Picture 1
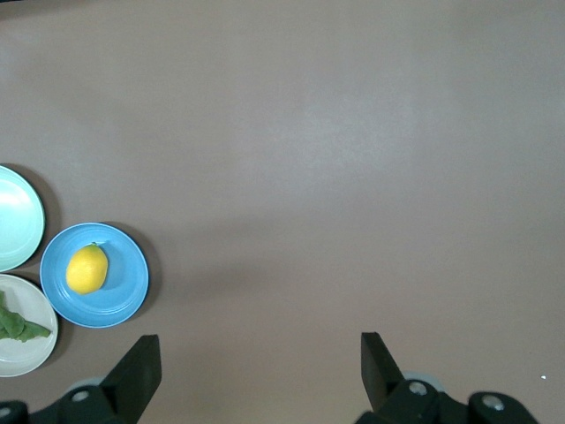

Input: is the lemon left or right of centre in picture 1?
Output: Left.
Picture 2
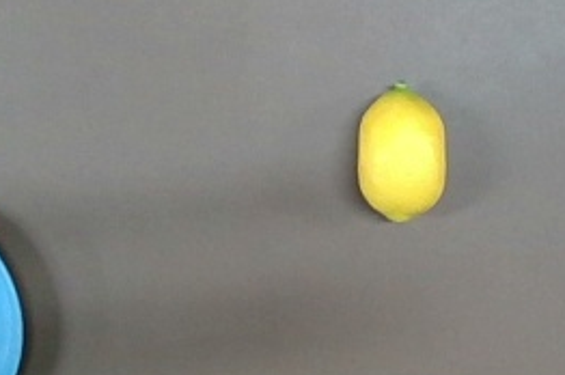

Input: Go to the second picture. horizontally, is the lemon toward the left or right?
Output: Right.
